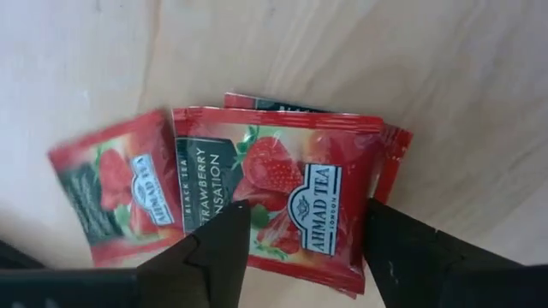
What's the distance to point x=365, y=139 from the camera position? Roughly is fine. Say it as you would aloud. Eight centimetres
Give me the depth of point x=159, y=162. Roughly is fine. Say it as you would aloud. Twelve centimetres
How far away does point x=380, y=63 sit from the point where this was shot? Roughly is fine. Say it as you would aloud. Eight centimetres
How far are point x=496, y=68 and point x=365, y=139 from each other? Roughly is fine. Say it as you would aloud. Four centimetres
Compute the depth of point x=381, y=53 in camera coordinates. Roughly is fine. Say it as you would aloud. Eight centimetres
Checking: how far is point x=362, y=159 from my camera right now? Roughly is fine. Say it as you would aloud. Nine centimetres
